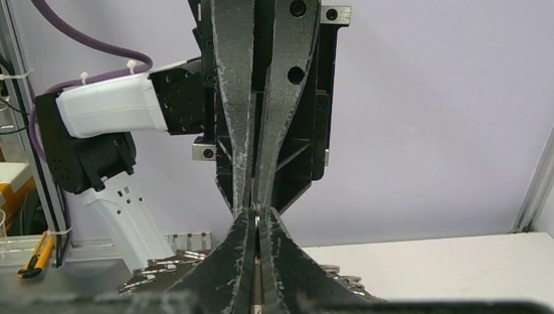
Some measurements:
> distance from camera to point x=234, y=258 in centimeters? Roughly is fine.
~10cm
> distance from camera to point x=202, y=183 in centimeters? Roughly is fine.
~86cm
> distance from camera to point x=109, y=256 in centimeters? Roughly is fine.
~84cm
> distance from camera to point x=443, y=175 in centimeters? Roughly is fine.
~90cm
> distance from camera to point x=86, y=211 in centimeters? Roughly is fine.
~85cm
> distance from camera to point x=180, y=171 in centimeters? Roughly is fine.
~83cm
